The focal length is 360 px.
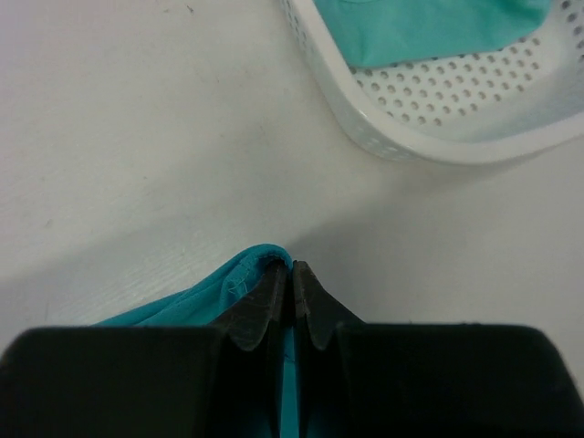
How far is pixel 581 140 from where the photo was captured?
0.27 metres

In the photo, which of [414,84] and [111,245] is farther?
[414,84]

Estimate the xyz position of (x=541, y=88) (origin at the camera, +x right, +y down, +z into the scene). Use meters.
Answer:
(0.188, -0.097, 0.265)

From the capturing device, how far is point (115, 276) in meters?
0.23

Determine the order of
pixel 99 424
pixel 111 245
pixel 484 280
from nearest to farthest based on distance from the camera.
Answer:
pixel 99 424, pixel 111 245, pixel 484 280

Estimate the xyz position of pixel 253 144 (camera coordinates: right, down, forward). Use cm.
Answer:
(-2.5, -5.0, 24.6)

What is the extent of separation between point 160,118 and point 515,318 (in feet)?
0.92

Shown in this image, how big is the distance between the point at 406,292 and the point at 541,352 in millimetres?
223

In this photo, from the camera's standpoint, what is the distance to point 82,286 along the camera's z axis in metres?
0.22

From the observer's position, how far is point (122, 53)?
245 millimetres

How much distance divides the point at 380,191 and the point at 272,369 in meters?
0.18

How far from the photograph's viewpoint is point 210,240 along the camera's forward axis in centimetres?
23.4

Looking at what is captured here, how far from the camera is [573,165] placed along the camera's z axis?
0.27m

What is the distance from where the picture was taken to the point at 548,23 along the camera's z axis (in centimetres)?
26.4

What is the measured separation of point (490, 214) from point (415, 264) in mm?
68

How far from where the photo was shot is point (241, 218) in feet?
0.78

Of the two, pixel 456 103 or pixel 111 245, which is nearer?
pixel 111 245
